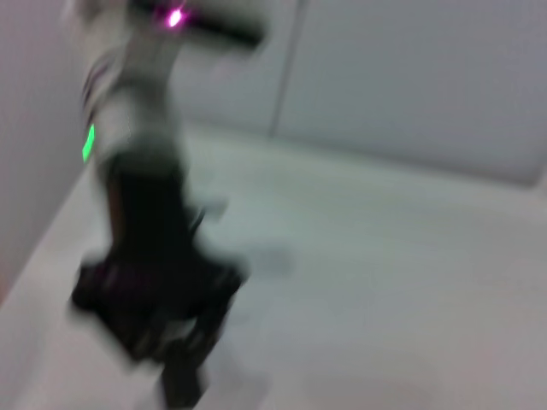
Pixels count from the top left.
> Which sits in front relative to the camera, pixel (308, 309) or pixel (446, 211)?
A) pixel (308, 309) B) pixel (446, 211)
A)
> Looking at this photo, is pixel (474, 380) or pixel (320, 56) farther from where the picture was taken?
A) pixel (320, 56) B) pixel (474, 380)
A)
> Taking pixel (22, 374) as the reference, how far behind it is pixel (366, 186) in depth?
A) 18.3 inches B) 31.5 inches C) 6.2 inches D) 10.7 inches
D)
